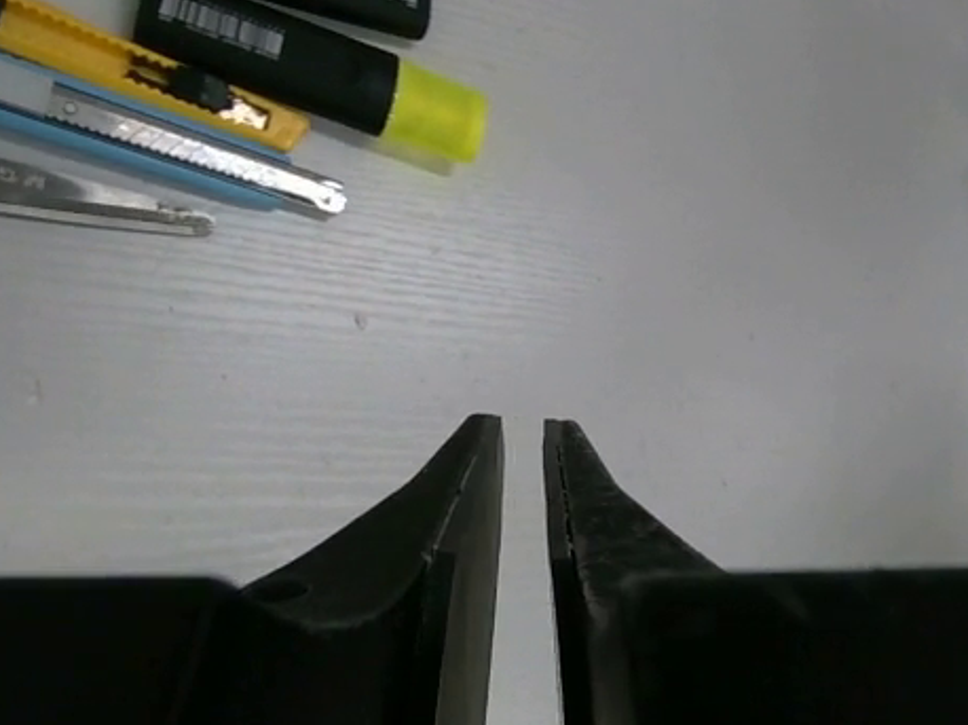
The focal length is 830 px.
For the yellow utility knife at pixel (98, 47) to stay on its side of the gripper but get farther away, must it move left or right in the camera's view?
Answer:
Left.
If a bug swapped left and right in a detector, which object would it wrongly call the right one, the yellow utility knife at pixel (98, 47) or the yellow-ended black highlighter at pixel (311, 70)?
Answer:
The yellow utility knife.
